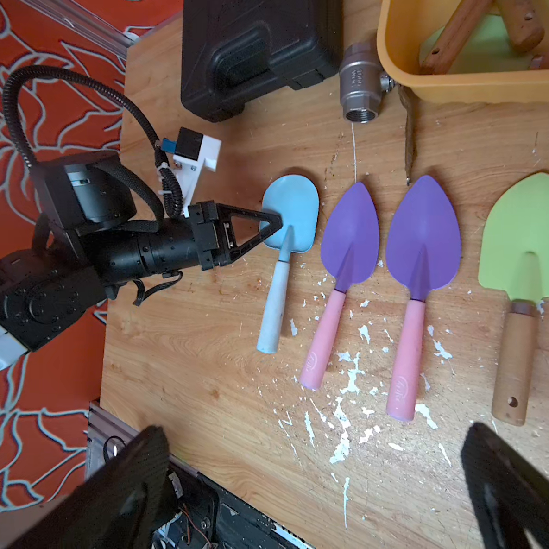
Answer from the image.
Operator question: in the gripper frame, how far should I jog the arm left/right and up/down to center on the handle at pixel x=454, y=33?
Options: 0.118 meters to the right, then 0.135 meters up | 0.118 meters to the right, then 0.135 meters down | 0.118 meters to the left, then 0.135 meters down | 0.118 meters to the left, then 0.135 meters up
0.118 meters to the right, then 0.135 meters up
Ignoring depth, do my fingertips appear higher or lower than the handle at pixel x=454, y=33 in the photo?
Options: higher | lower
lower
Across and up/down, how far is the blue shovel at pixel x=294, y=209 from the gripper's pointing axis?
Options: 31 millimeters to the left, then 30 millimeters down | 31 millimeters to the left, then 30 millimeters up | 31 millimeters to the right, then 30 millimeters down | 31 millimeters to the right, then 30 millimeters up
31 millimeters to the left, then 30 millimeters down
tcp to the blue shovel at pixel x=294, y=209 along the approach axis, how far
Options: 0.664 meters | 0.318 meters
0.318 meters
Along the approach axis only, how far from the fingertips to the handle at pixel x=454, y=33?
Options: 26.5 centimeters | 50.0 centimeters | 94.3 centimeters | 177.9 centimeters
26.5 centimeters
